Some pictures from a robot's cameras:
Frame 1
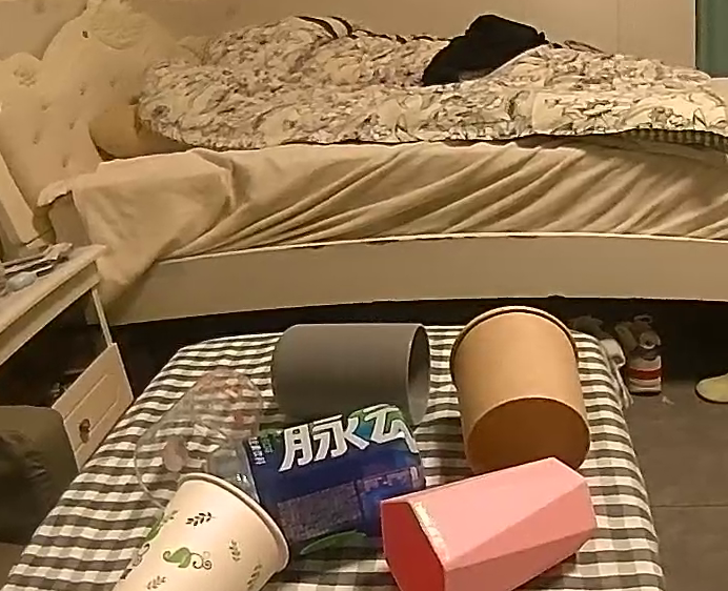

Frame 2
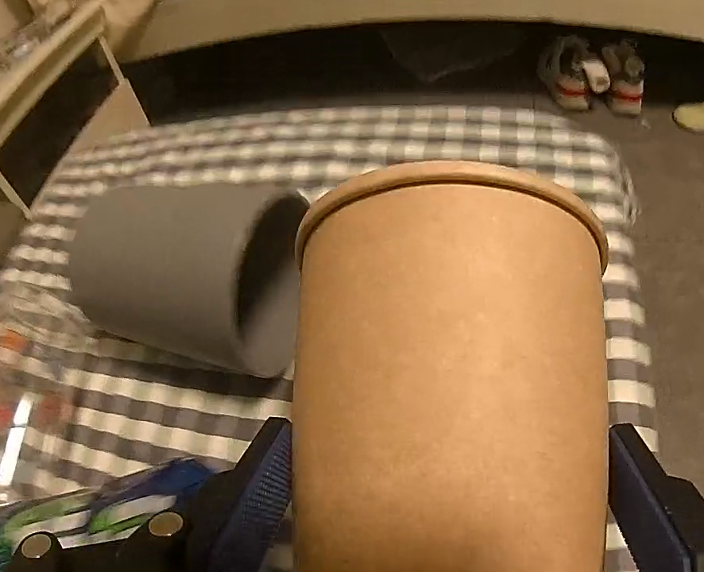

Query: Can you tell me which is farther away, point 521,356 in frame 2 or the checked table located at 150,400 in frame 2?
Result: Depth comparison of point 521,356 in frame 2 and the checked table located at 150,400 in frame 2: the farther is the checked table located at 150,400 in frame 2.
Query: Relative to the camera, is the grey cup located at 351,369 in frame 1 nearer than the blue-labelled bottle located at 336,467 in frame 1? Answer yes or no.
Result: no
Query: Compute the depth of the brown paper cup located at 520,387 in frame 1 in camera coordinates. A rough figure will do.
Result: Looking through the camera, the brown paper cup located at 520,387 in frame 1 is about 353mm away.
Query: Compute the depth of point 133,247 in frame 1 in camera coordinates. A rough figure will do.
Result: Point 133,247 in frame 1 lies at roughly 1407mm from the camera.
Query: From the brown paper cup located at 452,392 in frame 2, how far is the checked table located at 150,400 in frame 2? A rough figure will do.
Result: The brown paper cup located at 452,392 in frame 2 and the checked table located at 150,400 in frame 2 are 173mm apart.
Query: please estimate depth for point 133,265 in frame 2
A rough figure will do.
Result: The distance between the lens and point 133,265 in frame 2 is 167mm.
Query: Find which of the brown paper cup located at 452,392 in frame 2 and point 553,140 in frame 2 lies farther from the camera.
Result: Ranking the brown paper cup located at 452,392 in frame 2 and point 553,140 in frame 2 by depth, the farther comes out as point 553,140 in frame 2.
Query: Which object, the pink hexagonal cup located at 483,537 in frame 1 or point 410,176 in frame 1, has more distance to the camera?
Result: For the pink hexagonal cup located at 483,537 in frame 1 versus point 410,176 in frame 1, the deeper object is point 410,176 in frame 1.
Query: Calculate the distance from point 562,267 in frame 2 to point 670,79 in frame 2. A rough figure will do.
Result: The distance from point 562,267 in frame 2 to point 670,79 in frame 2 is 1341mm.
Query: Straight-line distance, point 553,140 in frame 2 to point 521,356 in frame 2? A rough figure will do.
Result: Point 553,140 in frame 2 and point 521,356 in frame 2 sit about 204mm from each other.
